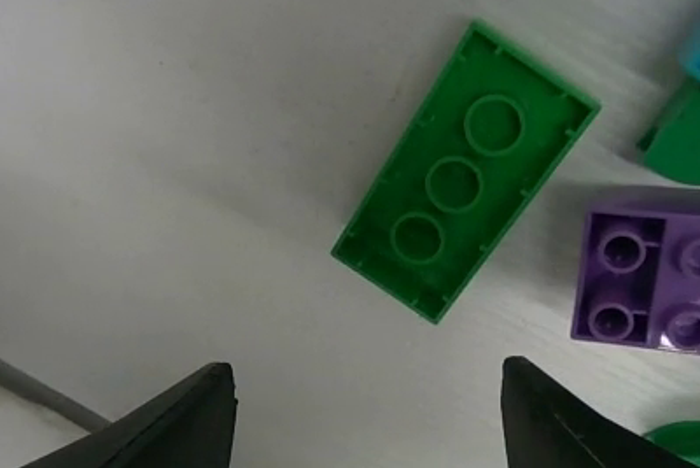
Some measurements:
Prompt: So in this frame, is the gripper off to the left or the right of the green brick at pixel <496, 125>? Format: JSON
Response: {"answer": "left"}

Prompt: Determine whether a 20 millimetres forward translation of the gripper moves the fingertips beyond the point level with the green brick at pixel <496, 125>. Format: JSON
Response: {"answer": false}

